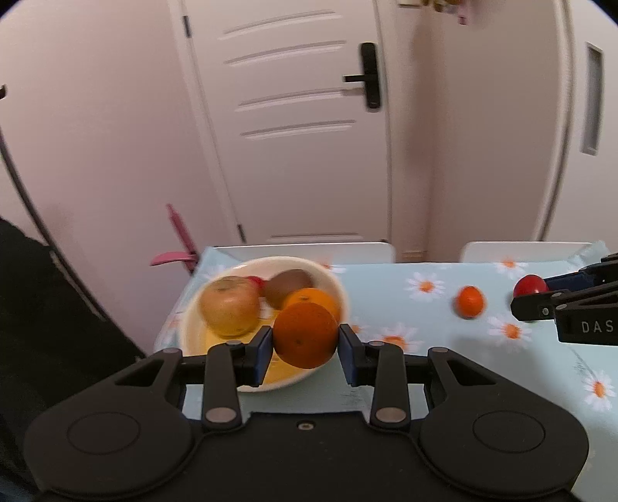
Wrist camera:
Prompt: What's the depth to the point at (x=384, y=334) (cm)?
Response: 31.9 centimetres

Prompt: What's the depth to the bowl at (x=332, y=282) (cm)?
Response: 35.1 centimetres

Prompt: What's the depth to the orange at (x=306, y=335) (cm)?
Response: 13.9 centimetres

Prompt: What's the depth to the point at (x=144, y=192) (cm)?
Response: 86.0 centimetres

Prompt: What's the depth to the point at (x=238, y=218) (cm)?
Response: 146.1 centimetres

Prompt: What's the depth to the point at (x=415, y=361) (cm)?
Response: 9.7 centimetres

